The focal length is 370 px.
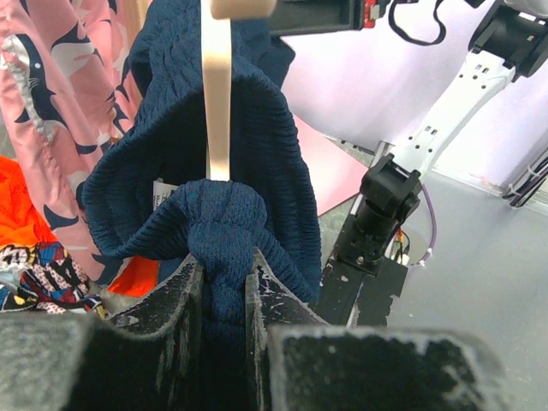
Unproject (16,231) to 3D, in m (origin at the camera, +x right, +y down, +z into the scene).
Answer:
(-0.356, 0.036, 0.482)

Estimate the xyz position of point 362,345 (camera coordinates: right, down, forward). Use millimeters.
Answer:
(8, 13, 34)

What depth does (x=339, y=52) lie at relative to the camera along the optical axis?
0.796 meters

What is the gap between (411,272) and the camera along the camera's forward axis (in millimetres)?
628

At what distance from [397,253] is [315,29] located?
0.466 meters

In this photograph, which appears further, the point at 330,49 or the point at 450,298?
the point at 330,49

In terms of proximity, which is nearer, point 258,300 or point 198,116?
point 258,300

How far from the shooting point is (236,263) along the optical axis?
4.45 inches

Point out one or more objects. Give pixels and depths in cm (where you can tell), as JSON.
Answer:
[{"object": "pink shark-print shorts", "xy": [47, 86], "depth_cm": 29.4}, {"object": "pale hanger", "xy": [217, 103]}]

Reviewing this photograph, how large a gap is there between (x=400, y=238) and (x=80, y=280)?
52.4 cm

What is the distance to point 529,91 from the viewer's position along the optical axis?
71.0cm

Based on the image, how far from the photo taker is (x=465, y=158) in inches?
32.95

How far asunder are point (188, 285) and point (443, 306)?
589 millimetres

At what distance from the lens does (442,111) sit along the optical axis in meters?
0.551

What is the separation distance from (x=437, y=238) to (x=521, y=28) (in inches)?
13.70

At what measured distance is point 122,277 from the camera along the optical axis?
1.674ft

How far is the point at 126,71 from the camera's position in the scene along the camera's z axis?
0.639 metres

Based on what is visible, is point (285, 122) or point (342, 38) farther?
point (342, 38)
